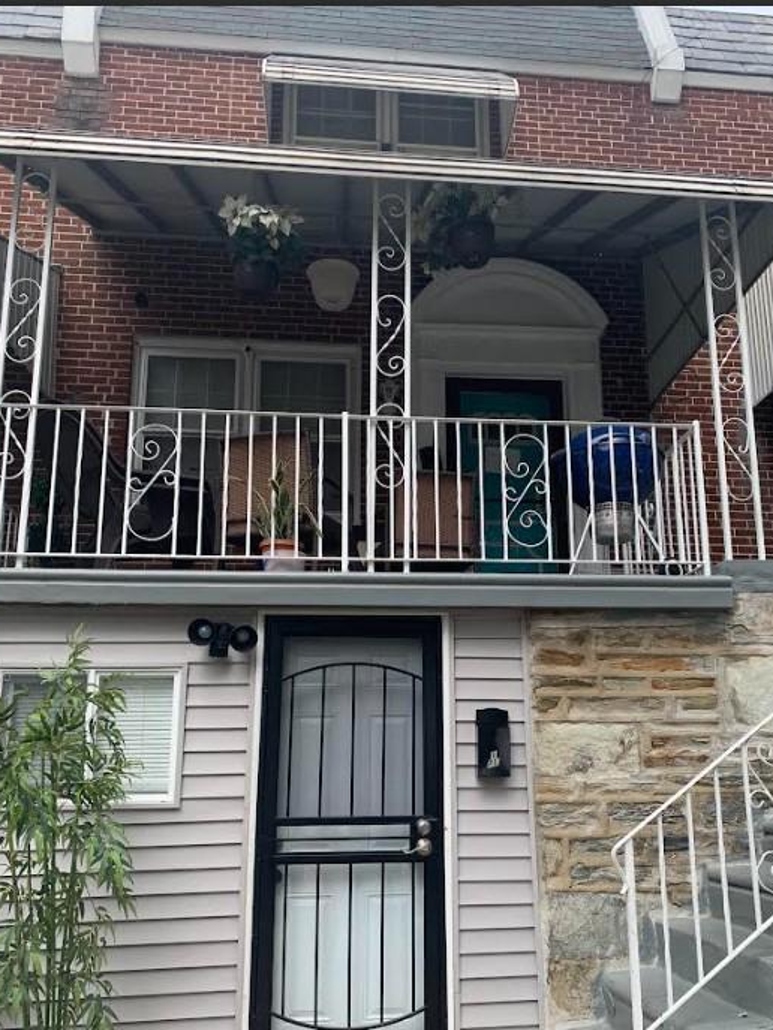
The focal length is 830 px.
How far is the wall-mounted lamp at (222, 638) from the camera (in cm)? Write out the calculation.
Edge pixels: (186, 632), (257, 643)
True span ≈ 33.3 cm
Apparent span = √((257 - 186)² + (643 - 632)²) = 72 px
Depth = focal length · true span / apparent span = 830 · 33.3 / 72 = 383.9 cm
